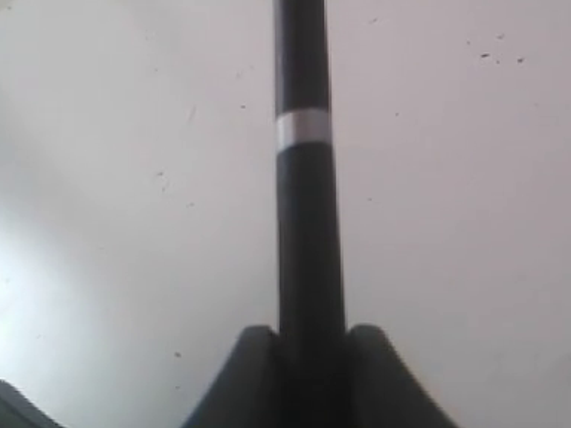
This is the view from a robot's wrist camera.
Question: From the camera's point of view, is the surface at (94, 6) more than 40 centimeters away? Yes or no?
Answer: yes

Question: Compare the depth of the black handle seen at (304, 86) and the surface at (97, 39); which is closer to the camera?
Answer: the black handle seen at (304, 86)

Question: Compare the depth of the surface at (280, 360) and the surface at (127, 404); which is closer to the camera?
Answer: the surface at (280, 360)

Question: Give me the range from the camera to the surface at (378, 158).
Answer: 34.0 centimeters

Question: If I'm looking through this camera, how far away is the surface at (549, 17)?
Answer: 36.5 centimeters

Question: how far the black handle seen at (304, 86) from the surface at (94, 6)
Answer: 63.9 centimeters

